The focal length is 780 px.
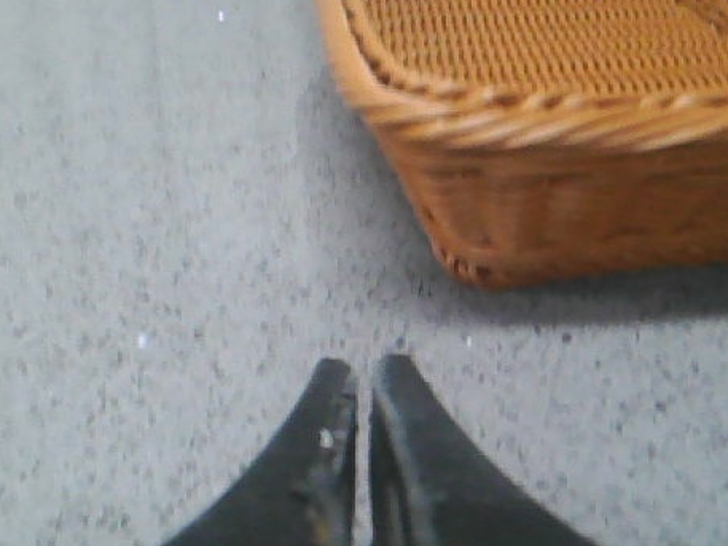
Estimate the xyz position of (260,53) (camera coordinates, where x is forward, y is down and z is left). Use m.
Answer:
(0.381, -0.108, 0.051)

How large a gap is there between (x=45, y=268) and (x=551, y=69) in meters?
0.223

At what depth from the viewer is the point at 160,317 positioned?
0.713 ft

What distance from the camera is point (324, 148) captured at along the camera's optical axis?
11.78 inches

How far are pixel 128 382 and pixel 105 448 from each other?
0.021 metres

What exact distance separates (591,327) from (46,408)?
0.142 meters

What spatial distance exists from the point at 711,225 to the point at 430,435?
15.3 centimetres

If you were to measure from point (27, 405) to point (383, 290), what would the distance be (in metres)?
0.098

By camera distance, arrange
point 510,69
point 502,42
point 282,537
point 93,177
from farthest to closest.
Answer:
point 502,42, point 510,69, point 93,177, point 282,537

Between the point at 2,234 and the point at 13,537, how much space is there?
11.8 cm

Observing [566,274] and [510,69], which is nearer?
[566,274]

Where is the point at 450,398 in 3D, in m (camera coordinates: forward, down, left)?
(0.195, 0.031, -0.021)

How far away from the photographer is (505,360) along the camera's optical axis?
8.11 inches

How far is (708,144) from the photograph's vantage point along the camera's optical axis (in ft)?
0.556

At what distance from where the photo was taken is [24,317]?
0.710 ft

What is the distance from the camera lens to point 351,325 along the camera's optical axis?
8.50 inches

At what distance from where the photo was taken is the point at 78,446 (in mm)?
181

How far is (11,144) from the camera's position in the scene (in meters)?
0.300

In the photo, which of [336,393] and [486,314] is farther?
[486,314]

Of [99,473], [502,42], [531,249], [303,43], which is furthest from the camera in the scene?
[303,43]

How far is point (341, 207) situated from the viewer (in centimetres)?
26.5

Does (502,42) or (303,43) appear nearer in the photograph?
(502,42)

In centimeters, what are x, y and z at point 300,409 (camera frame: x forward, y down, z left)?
(9.4, 1.6, 0.8)
